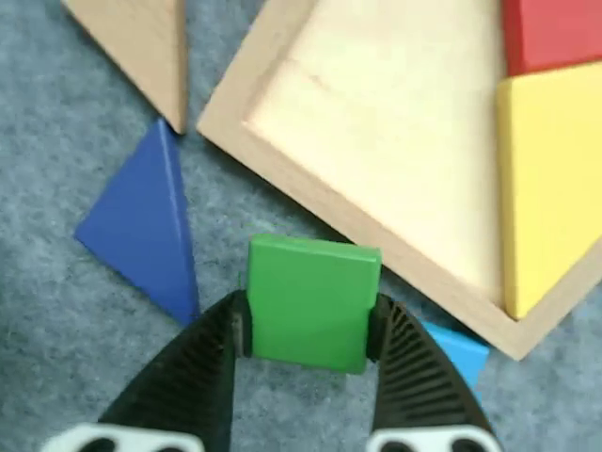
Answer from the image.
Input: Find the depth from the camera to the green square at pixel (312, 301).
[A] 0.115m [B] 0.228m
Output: A
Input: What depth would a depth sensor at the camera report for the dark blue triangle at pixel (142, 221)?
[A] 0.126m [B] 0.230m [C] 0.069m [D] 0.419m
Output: A
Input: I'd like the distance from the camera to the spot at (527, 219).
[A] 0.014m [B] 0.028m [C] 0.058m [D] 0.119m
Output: D
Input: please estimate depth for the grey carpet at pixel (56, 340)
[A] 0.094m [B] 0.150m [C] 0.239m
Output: B
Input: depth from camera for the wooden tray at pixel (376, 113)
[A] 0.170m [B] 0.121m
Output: B
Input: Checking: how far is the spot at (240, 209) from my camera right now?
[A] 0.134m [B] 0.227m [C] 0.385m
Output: A
